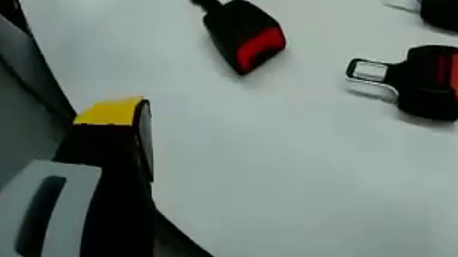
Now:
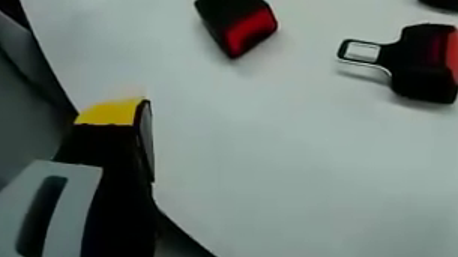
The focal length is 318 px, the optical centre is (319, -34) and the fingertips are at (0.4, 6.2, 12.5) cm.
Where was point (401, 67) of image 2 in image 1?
[407, 87]
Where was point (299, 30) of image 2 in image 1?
[307, 48]
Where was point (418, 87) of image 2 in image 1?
[423, 106]
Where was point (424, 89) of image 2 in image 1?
[429, 108]
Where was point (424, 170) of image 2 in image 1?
[428, 184]
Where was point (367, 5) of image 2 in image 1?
[373, 25]
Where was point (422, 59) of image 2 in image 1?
[428, 79]
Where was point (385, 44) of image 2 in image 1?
[392, 64]
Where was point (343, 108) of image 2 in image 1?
[351, 125]
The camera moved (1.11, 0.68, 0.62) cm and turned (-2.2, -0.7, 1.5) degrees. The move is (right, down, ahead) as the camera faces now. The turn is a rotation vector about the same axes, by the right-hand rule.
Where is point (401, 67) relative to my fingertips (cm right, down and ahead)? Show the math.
Match in image 1: (407, 87)
Lens distortion: too large to triangulate
Depth by eye ≈ 19.4 cm
Right of the camera ≈ 5.3 cm
Down from the camera ≈ 6.5 cm
Offset = (right, down, depth) - fingertips = (5.3, 6.5, 19.4) - (0.4, 6.2, 12.5) = (4.9, 0.3, 6.9) cm
Between the fingers? no
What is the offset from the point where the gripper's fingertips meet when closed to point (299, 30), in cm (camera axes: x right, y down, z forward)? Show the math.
Match in image 1: (307, 48)
Lens distortion: small
Corrected for the turn = (307, 48) rotated by (2.2, 0.7, -1.5) degrees = (313, 35)
Disparity in x = 313 - 299 = 14 px
Pixels from centre = 313 - 319 = -6 px
Depth = (focal length × move right - pixels from centre × move ahead) / disparity = (318 × 1.11 - (-6) × 0.62) / 14 = (352.98 - (-3.72)) / 14 = 356.7 / 14 = 25.5 cm
Right of the camera = (x - centre x) × depth / focal length = (299 - 319) × 25.5 / 318 = -1.6 cm
Down from the camera = (y - centre y) × depth / focal length = (30 - (-34)) × 25.5 / 318 = 5.1 cm
Offset = (right, down, depth) - fingertips = (-1.6, 5.1, 25.5) - (0.4, 6.2, 12.5) = (-2.0, -1.1, 13.0) cm
Between the fingers? no
